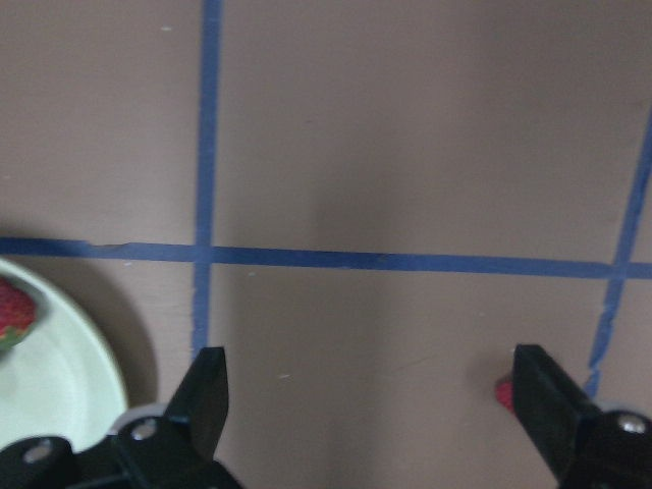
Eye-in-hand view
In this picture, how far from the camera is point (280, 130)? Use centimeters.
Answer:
Point (280, 130) sits about 25.1 centimeters away.
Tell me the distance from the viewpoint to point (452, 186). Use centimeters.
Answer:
Its depth is about 26.0 centimeters.
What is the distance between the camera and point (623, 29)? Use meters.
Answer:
That's 0.243 meters.
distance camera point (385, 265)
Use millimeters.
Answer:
The depth is 269 millimeters.
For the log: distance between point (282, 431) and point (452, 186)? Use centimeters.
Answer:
About 17.8 centimeters, straight-line.
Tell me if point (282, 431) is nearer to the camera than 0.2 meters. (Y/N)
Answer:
N
